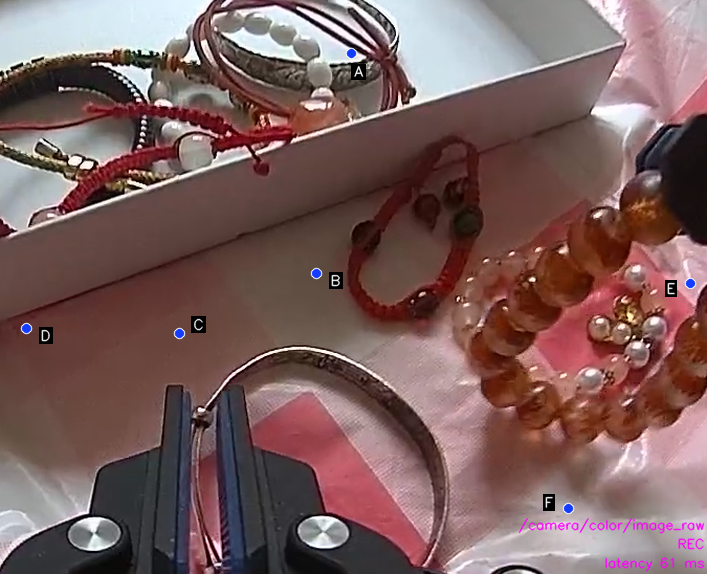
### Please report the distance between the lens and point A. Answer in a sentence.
The distance from the camera to point A is 21.7 cm.

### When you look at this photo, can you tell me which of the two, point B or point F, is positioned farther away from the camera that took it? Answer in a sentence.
Between point F and point B, the one that lies farther from the camera is point B.

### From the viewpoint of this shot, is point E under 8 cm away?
No.

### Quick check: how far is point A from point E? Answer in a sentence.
The segment joining point A and point E has a length of 13.8 cm.

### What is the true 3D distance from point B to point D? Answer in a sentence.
The distance separating point B and point D is roughly 7.8 cm.

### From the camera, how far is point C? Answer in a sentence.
In this image, the depth of point C is roughly 15.8 cm.

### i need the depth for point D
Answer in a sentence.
Looking through the camera, point D is about 15.2 cm away.

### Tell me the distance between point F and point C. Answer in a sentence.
Measured point to point, point F and point C are 10.5 cm apart.

